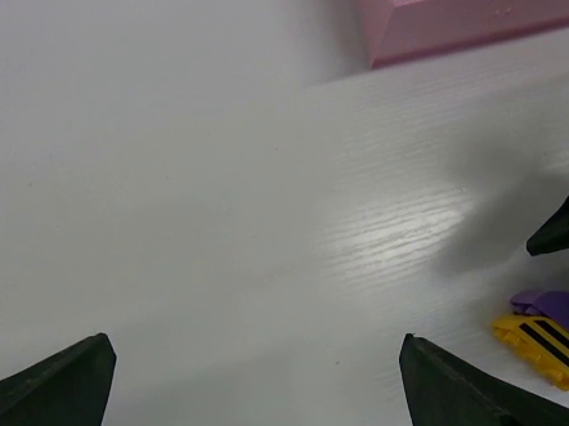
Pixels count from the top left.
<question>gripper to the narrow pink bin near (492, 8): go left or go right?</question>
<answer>Right</answer>
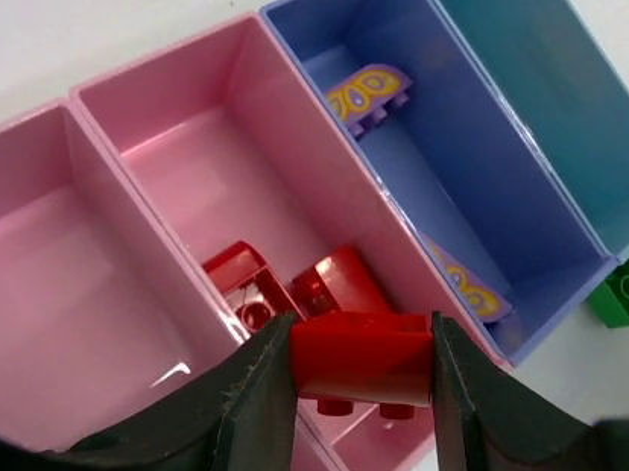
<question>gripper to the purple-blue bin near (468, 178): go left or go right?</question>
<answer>Right</answer>
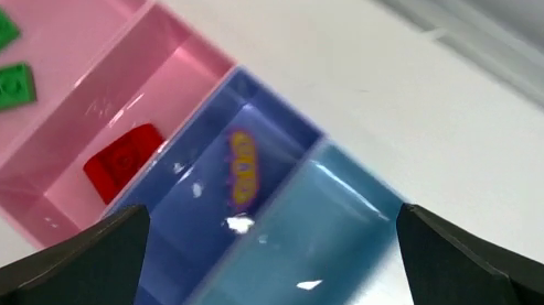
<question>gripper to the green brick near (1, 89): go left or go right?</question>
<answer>Left</answer>
